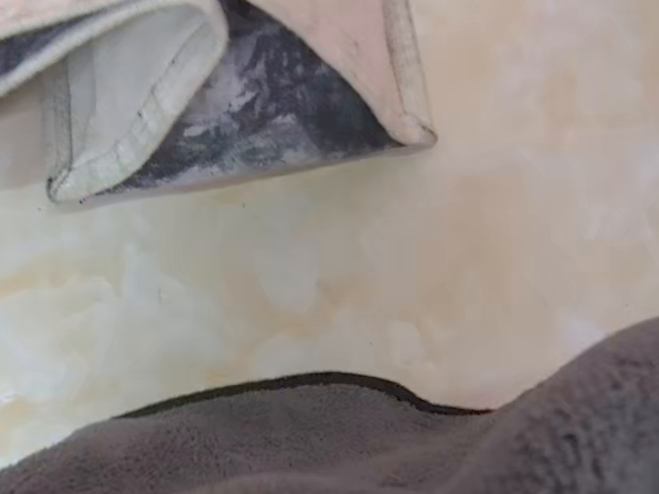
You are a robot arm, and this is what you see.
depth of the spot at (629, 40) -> Roughly 0.334 metres
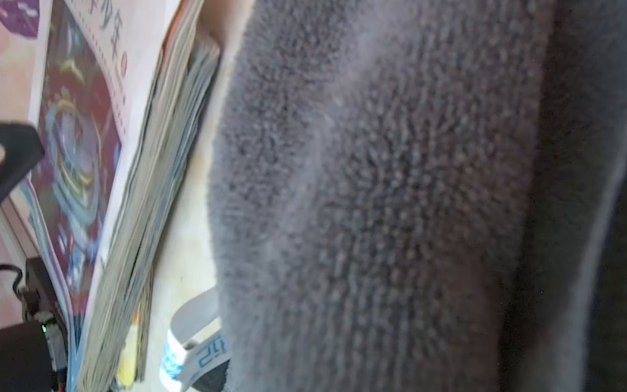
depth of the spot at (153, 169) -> Roughly 0.212 metres
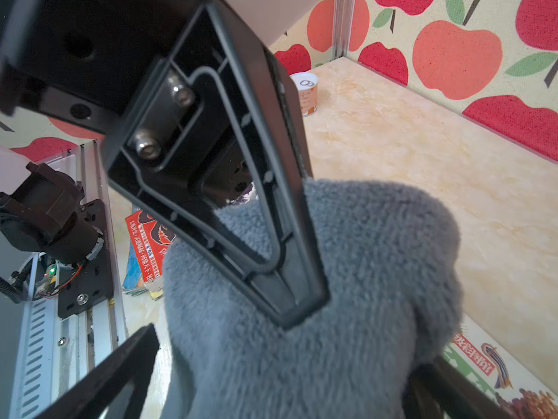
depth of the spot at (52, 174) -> Roughly 0.295 metres
